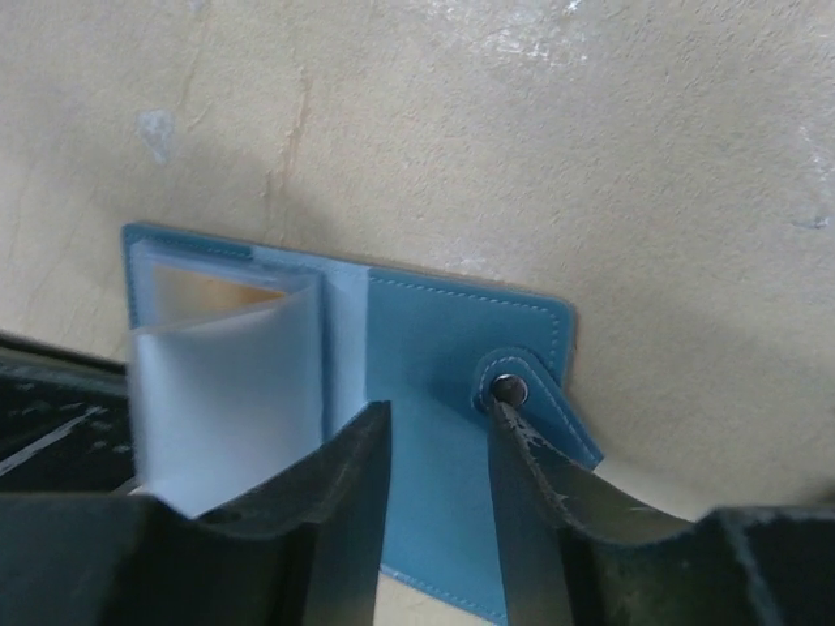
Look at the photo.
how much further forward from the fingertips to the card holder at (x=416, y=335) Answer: approx. 1.1 inches
